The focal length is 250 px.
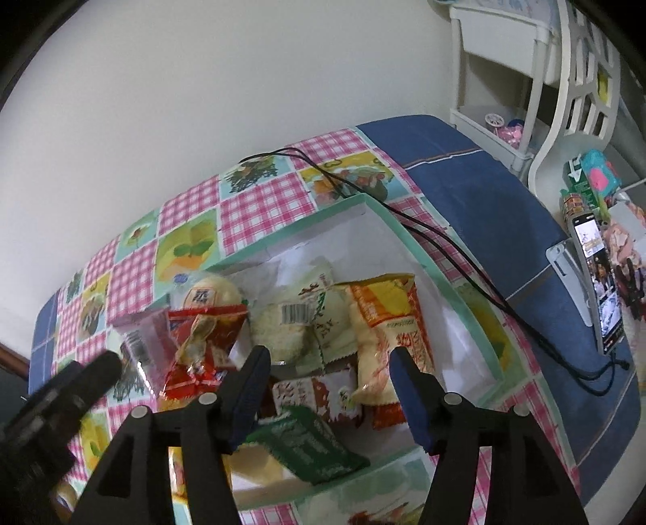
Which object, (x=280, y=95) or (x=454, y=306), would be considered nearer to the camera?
(x=454, y=306)

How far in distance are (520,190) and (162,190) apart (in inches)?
24.02

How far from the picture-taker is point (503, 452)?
4.8 cm

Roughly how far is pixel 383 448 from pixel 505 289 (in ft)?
0.640

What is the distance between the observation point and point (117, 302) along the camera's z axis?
29.2cm

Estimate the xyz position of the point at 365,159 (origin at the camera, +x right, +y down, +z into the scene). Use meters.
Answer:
(0.057, -0.186, 0.335)

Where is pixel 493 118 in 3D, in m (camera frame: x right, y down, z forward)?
(0.406, -0.406, 0.404)

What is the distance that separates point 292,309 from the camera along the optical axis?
0.625ft

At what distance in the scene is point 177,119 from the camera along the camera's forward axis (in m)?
0.285

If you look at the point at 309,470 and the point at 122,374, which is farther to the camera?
the point at 122,374

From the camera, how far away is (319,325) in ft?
0.675

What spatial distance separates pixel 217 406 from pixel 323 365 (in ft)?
0.402

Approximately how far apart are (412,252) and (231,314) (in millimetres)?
177

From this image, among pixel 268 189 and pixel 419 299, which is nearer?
pixel 419 299

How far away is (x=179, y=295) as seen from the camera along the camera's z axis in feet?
0.671

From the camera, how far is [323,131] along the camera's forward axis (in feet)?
1.315

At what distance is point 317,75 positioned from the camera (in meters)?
0.312

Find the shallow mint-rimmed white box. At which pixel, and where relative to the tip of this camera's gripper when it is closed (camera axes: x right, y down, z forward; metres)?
[408, 238], offset (0.077, -0.081, 0.099)
